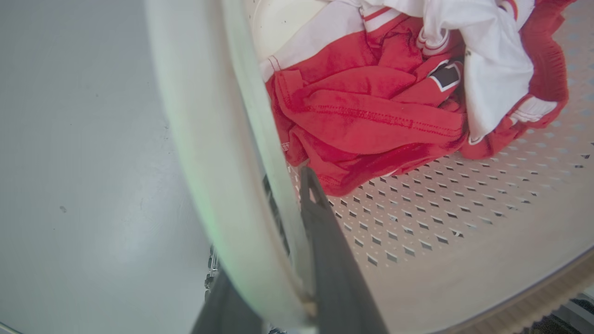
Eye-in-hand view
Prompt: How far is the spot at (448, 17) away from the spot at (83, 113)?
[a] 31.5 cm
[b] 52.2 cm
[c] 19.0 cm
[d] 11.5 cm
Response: [b]

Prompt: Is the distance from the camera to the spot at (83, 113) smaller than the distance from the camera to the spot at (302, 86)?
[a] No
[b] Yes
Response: [a]

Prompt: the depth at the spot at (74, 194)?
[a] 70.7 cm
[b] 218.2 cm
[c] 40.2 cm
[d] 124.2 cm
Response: [c]

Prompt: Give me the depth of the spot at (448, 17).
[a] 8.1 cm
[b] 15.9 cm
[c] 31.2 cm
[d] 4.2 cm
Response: [b]

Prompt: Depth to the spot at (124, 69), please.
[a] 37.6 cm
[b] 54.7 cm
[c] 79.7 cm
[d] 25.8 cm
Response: [a]

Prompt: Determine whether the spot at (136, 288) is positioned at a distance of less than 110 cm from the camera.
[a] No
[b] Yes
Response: [b]

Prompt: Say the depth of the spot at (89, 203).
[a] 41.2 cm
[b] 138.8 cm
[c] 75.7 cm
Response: [a]

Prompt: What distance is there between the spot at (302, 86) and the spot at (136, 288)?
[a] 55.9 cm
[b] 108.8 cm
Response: [a]

